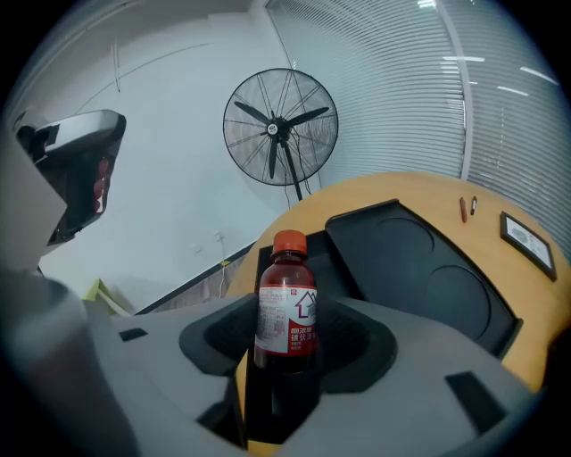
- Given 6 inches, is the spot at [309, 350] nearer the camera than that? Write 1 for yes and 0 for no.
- 1
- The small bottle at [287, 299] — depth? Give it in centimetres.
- 8.7 centimetres
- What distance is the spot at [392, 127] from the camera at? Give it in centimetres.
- 51.1 centimetres
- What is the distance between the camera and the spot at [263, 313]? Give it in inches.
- 3.4 inches
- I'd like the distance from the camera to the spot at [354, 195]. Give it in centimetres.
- 41.2 centimetres
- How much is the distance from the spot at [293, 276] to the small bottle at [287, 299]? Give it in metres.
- 0.017 metres
